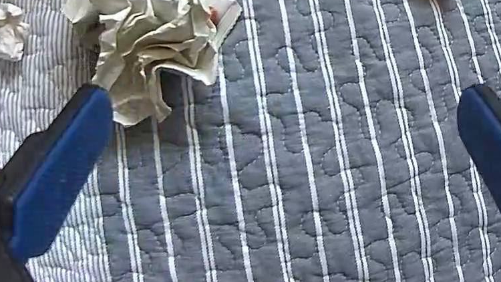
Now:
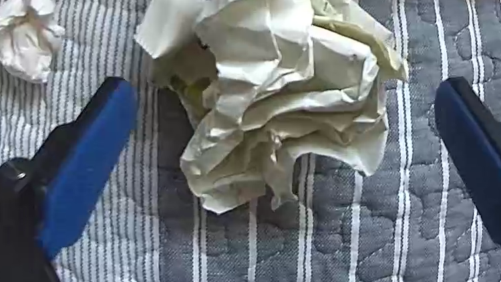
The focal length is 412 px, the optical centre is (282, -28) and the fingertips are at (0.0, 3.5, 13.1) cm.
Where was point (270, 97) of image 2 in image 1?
[131, 31]
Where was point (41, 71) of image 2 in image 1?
[17, 52]
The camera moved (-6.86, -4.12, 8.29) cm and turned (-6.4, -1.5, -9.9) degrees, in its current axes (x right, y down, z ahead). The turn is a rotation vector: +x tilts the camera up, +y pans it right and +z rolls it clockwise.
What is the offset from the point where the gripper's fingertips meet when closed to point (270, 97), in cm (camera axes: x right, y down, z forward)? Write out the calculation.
In image 1: (131, 31)
Lens distortion: small
With the camera's turn undone = (131, 31) rotated by (6.4, 1.5, 9.9) degrees = (140, -41)
Disparity in y = -41 − 97 = -138 px
Pixels from centre = -41 − (-28) = -13 px
Depth = (focal length × move down − pixels from centre × move ahead) ÷ disparity = (412 × (-4.12) − (-13) × 8.29) ÷ (-138) = (-1697.44 − (-107.77)) ÷ (-138) = -1589.67 ÷ (-138) = 11.5 cm
Right of the camera = (x − centre x) × depth ÷ focal length = (270 − 282) × 11.5 ÷ 412 = -0.3 cm
Down from the camera = (y − centre y) × depth ÷ focal length = (97 − (-28)) × 11.5 ÷ 412 = 3.5 cm
From the fingertips = (right, down, depth) − fingertips = (-0.3, 3.5, 11.5) − (0.0, 3.5, 13.1) = (-0.3, 0.0, -1.6) cm
Between the fingers? yes
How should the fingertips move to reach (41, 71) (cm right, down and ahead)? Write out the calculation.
In image 1: (17, 52)
Lens distortion: significant, but it mostly cancels in the depth
With the camera's turn undone = (17, 52) rotated by (6.4, 1.5, 9.9) degrees = (29, -40)
Disparity in y = -40 − 71 = -111 px
Pixels from centre = -40 − (-28) = -12 px
Depth = (focal length × move down − pixels from centre × move ahead) ÷ disparity = (412 × (-4.12) − (-12) × 8.29) ÷ (-111) = (-1697.44 − (-99.48)) ÷ (-111) = -1597.96 ÷ (-111) = 14.4 cm
Right of the camera ≈ -9.8 cm
Down from the camera ≈ 4.0 cm
From the fingertips = (right, down, depth) − fingertips = (-9.8, 4.0, 14.4) − (0.0, 3.5, 13.1) = (-9.8, 0.5, 1.3) cm
Between the fingers? no
